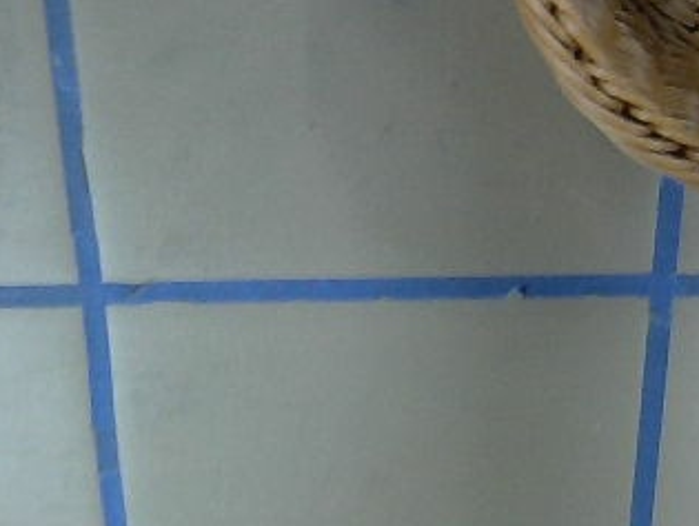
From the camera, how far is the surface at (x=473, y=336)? Looks like 0.432m.
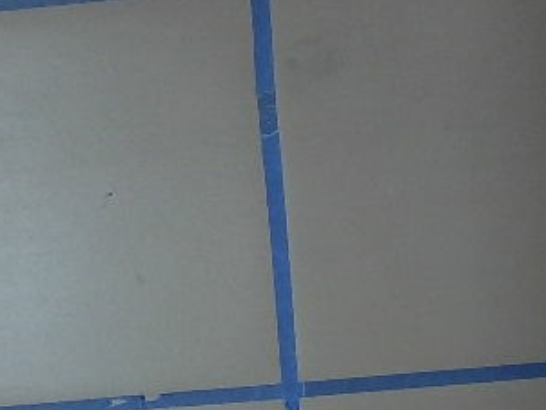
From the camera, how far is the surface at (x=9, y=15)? Looks like 0.448m.
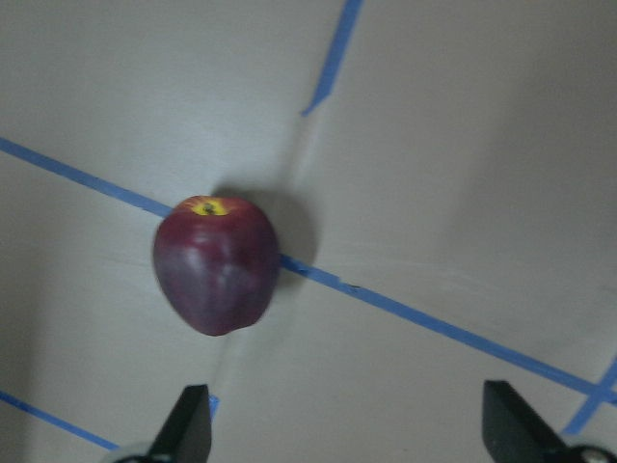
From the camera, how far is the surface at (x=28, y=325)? Looks like 0.377m.
